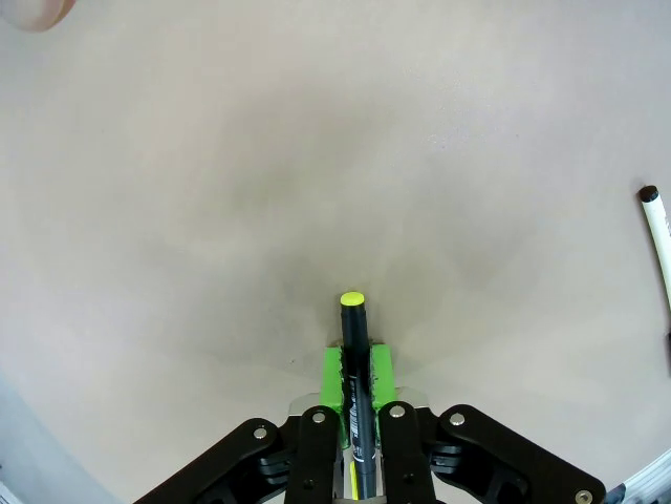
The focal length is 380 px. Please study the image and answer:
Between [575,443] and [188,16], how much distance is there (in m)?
0.292

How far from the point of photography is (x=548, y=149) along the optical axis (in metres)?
0.127

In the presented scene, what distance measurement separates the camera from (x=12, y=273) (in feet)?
0.511

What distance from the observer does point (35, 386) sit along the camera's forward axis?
181 mm

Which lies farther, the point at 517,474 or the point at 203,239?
the point at 203,239

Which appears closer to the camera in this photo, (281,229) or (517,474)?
(517,474)

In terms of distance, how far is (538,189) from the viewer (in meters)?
0.132

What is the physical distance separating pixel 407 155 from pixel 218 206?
0.073m

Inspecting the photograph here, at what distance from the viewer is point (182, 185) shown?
13.8 cm

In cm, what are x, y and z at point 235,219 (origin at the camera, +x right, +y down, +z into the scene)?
(-3.8, -1.3, 14.2)

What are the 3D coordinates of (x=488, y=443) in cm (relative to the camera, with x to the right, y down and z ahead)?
(4.1, 5.0, 8.6)

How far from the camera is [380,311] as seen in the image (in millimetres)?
151

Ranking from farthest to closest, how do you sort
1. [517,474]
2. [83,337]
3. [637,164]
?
1. [83,337]
2. [637,164]
3. [517,474]

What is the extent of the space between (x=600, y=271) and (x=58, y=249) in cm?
25.3

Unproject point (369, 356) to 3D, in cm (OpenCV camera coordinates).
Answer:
(1.4, 4.1, 14.8)

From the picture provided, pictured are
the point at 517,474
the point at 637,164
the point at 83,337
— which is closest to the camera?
the point at 517,474

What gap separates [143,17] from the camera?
11.7 centimetres

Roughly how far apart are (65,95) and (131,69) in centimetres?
3.8

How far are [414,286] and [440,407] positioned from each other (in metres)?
0.066

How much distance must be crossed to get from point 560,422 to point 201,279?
0.199m

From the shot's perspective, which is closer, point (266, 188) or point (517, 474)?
point (517, 474)

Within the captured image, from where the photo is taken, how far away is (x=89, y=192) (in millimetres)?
140

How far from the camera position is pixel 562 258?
0.462ft
